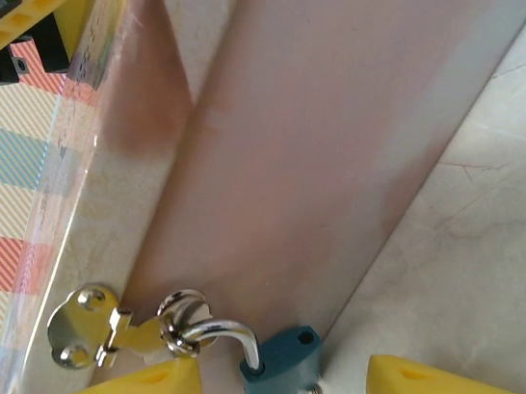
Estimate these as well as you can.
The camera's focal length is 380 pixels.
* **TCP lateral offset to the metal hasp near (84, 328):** 4.4 centimetres to the left.
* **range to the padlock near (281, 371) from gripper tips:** 1.7 centimetres.
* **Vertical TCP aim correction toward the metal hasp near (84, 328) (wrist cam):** Up.
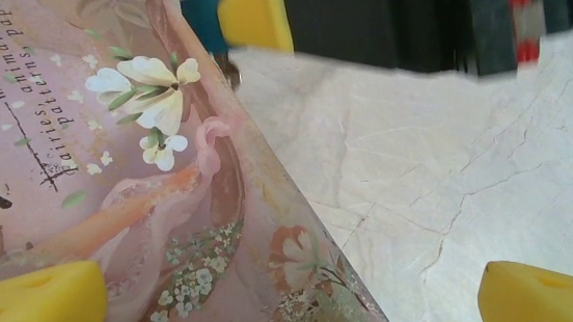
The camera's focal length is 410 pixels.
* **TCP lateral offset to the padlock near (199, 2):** 3.5 centimetres to the left.
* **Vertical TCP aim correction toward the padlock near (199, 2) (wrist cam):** Up.
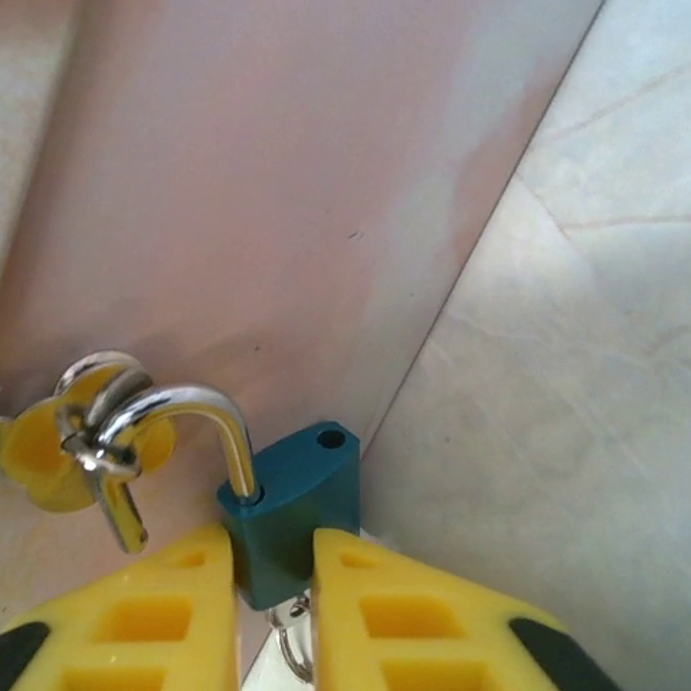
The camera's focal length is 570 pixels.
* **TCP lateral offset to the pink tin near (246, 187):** 0.4 centimetres to the left.
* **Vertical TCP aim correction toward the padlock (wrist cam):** Up.
